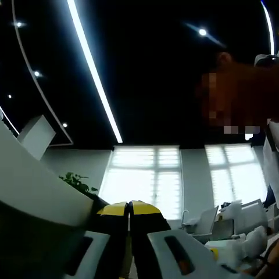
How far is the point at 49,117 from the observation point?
284.9cm

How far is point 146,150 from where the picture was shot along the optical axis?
3.182 metres

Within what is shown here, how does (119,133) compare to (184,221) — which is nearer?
(184,221)

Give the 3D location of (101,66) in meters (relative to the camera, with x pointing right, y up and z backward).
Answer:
(-0.704, 1.433, -1.989)

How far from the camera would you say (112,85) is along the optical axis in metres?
2.303

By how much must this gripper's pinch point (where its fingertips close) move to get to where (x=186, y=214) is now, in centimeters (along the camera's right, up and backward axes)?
(91.4, -130.6, -169.9)

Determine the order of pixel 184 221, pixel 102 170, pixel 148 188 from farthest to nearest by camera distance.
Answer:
pixel 102 170 > pixel 148 188 > pixel 184 221

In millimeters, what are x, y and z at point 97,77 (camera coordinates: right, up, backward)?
(-681, 1051, -1774)

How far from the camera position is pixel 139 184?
99.33 inches

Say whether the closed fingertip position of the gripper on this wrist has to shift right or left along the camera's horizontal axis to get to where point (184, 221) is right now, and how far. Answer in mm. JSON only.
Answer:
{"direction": "right", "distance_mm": 885}

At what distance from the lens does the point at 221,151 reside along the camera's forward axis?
2742 millimetres

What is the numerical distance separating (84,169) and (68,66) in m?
2.541

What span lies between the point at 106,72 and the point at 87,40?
0.844 m

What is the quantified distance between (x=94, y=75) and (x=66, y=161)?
2.677 m

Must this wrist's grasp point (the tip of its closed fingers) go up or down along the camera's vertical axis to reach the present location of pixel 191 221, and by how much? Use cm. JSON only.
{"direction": "down", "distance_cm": 118.0}

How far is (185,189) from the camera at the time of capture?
89.12 inches

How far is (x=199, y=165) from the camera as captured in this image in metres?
2.580

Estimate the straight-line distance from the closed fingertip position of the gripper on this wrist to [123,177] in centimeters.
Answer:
272.6

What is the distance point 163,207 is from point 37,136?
11.414 ft

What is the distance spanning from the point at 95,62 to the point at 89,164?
246.4 centimetres

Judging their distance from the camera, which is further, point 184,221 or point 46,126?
point 46,126

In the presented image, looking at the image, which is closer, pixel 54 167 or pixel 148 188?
pixel 148 188

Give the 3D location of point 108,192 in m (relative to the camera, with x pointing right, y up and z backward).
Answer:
(-0.668, -1.172, -2.462)

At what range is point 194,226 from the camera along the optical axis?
1.408 meters

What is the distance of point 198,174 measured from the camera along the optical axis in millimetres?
2435

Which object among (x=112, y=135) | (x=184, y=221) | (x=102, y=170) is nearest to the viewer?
(x=184, y=221)

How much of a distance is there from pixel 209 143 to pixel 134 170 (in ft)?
7.036
